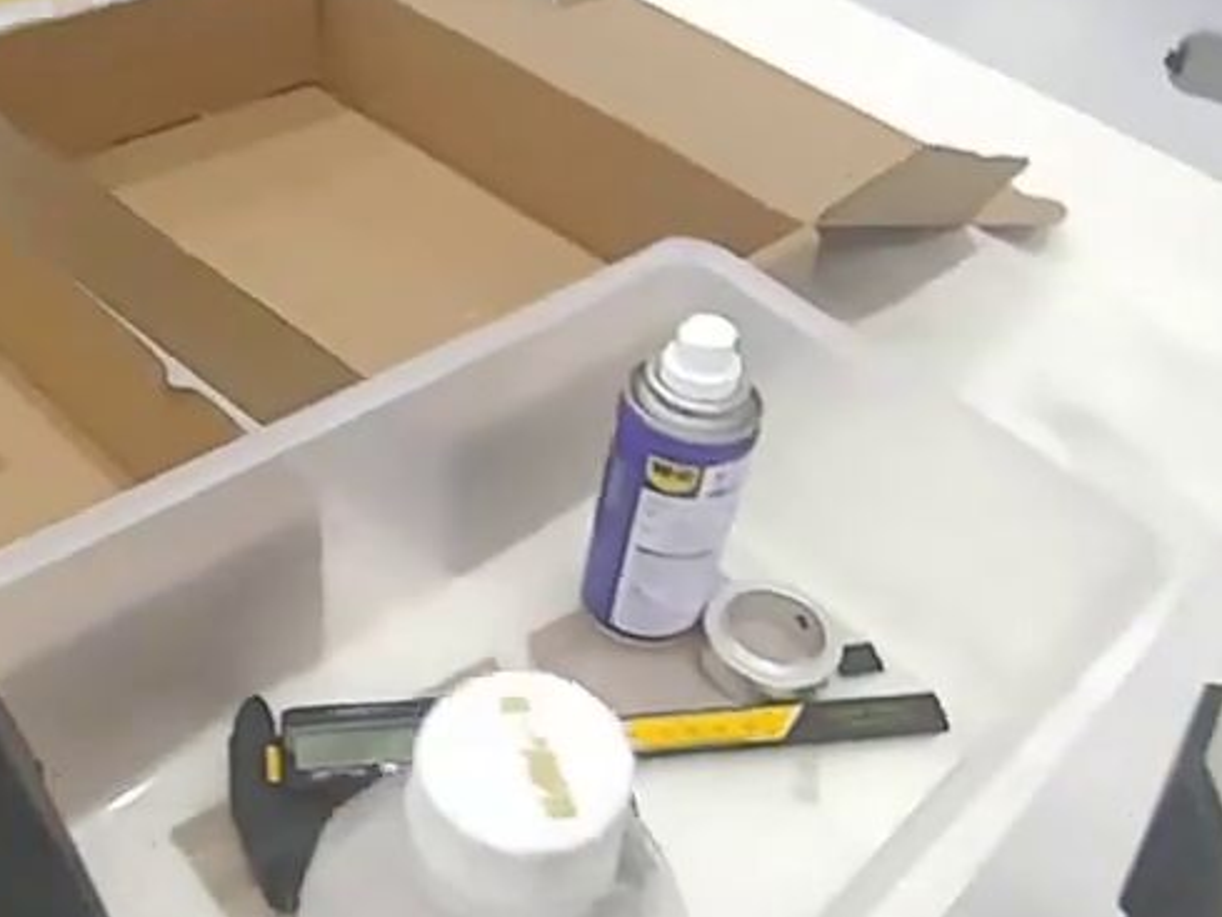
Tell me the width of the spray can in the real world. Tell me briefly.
roughly 4.2 cm

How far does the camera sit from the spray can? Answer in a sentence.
It's 36.4 cm away.

